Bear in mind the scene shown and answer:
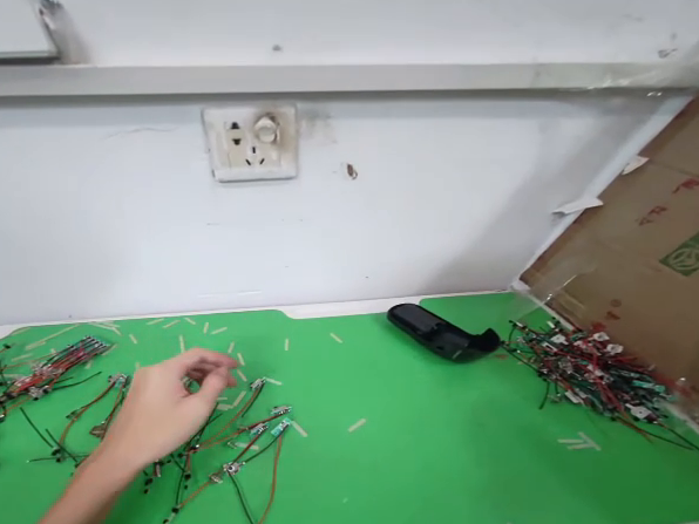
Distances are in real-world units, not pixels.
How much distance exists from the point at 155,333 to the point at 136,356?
1.92 inches

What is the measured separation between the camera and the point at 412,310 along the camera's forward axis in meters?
0.493

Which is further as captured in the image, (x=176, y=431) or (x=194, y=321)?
(x=194, y=321)

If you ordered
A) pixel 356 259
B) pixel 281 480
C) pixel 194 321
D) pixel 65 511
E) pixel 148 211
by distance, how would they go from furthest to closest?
pixel 356 259
pixel 194 321
pixel 148 211
pixel 281 480
pixel 65 511

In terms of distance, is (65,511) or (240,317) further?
(240,317)

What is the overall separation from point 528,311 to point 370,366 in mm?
264

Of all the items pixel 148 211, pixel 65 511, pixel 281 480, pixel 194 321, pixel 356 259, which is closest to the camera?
pixel 65 511

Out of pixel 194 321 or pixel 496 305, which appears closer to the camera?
pixel 194 321

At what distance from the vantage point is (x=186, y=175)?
1.247 ft

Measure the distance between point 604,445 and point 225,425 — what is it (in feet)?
1.185

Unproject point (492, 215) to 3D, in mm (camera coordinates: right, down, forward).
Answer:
(178, -74, 536)

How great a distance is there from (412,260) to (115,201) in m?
0.388

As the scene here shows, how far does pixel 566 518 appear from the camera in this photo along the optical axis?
0.287 metres

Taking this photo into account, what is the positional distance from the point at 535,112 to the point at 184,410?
493 mm

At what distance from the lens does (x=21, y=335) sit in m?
0.395

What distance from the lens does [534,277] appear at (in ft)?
1.959

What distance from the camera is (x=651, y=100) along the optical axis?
47.0 cm

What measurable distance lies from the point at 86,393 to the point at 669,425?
0.593 meters

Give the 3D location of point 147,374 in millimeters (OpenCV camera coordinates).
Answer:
(-154, 113, 249)

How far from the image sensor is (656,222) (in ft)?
1.552

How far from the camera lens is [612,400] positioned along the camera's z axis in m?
0.410

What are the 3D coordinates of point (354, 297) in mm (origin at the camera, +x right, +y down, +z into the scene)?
(6, 73, 566)

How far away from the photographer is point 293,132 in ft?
1.253
